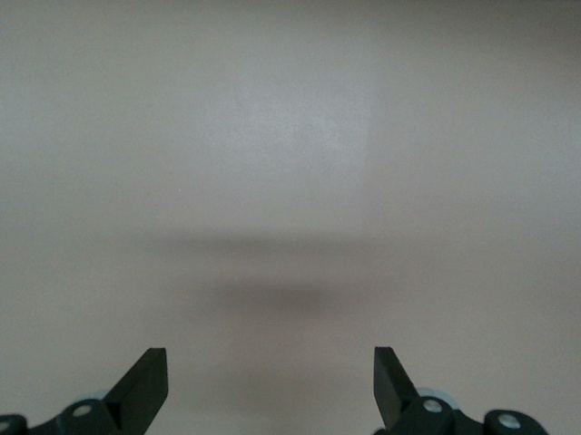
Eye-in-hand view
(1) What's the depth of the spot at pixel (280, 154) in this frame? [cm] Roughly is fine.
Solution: 52 cm.
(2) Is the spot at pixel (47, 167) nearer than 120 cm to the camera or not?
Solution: Yep.
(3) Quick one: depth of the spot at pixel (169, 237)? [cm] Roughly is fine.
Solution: 53 cm.
